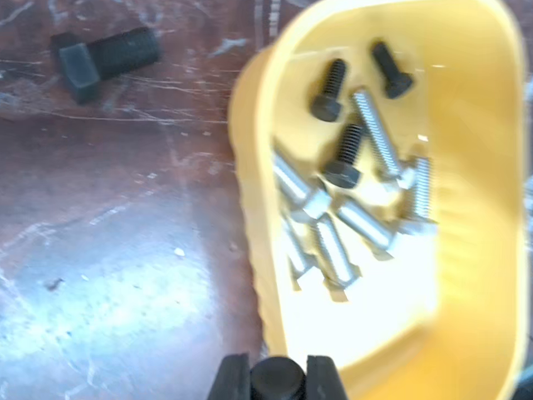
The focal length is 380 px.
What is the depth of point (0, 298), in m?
0.16
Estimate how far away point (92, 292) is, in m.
0.18
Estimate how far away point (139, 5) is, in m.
0.17
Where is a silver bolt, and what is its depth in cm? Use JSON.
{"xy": [365, 103], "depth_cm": 22.3}
